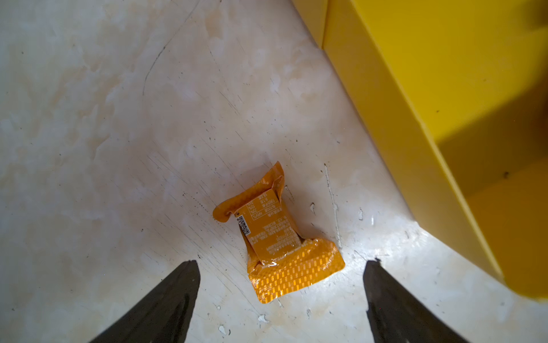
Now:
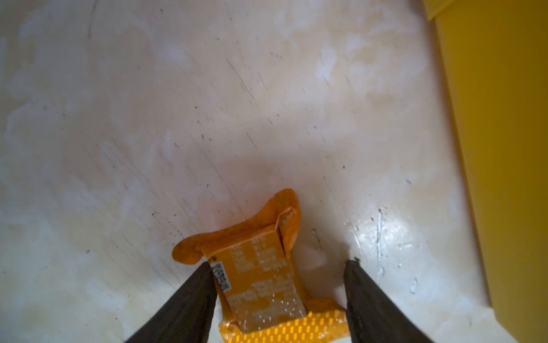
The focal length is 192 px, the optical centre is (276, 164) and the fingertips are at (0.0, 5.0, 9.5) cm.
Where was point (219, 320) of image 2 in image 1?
[246, 264]
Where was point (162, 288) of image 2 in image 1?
[192, 249]
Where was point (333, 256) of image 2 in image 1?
[302, 201]
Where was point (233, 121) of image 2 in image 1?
[227, 126]
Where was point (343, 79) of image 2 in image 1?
[286, 89]
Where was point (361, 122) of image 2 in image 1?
[301, 111]
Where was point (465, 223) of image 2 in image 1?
[381, 163]
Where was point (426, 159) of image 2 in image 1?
[345, 126]
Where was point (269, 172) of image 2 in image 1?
[252, 152]
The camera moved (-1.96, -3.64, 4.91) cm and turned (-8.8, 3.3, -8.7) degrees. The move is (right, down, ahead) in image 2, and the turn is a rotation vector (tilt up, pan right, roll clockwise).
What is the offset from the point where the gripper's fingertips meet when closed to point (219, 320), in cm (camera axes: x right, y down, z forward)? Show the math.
Match in image 1: (246, 264)
Lens distortion: small
With the camera's turn undone = (246, 264) rotated by (8.8, -3.3, 8.7) degrees = (225, 224)
Parallax in y = 224 − 320 = -96 px
Pixels from centre = 224 − 164 = 60 px
Depth = (focal length × move down − pixels from centre × move ahead) ÷ parallax = (192 × (-3.64) − 60 × 4.91) ÷ (-96) = (-698.88 − 294.6) ÷ (-96) = -993.48 ÷ (-96) = 10.3 cm
Right of the camera ≈ -3.1 cm
Down from the camera ≈ 7.9 cm
Offset = (right, down, depth) − fingertips = (-3.1, 7.9, 10.3) − (0.0, 5.0, 9.5) = (-3.1, 2.9, 0.8) cm
If I closed now, would that point be between the fingertips? no
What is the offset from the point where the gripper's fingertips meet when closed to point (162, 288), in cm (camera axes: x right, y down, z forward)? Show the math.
Match in image 1: (192, 249)
Lens distortion: small
With the camera's turn undone = (192, 249) rotated by (8.8, -3.3, 8.7) degrees = (173, 204)
Parallax in y = 204 − 288 = -84 px
Pixels from centre = 204 − 164 = 40 px
Depth = (focal length × move down − pixels from centre × move ahead) ÷ parallax = (192 × (-3.64) − 40 × 4.91) ÷ (-84) = (-698.88 − 196.4) ÷ (-84) = -895.28 ÷ (-84) = 10.7 cm
Right of the camera ≈ -6.4 cm
Down from the camera ≈ 6.5 cm
Offset = (right, down, depth) − fingertips = (-6.4, 6.5, 10.7) − (0.0, 5.0, 9.5) = (-6.4, 1.5, 1.2) cm
If I closed now, would that point be between the fingertips? no
